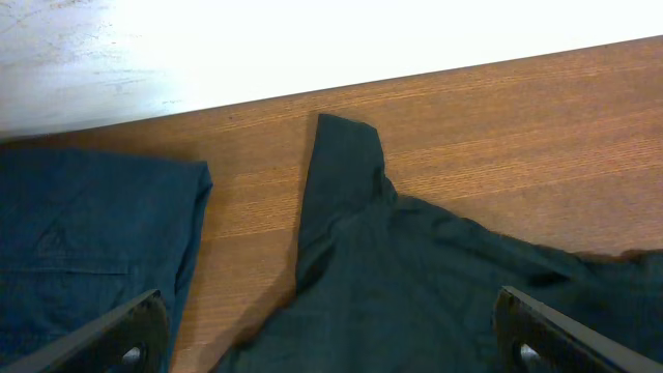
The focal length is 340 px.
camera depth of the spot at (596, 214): 34.6 centimeters
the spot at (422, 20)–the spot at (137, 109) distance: 30.4 centimeters
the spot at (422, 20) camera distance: 29.5 centimeters
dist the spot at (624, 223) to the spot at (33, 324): 58.3 centimeters
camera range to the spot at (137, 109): 36.0 centimeters
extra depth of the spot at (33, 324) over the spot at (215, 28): 4.2 centimeters
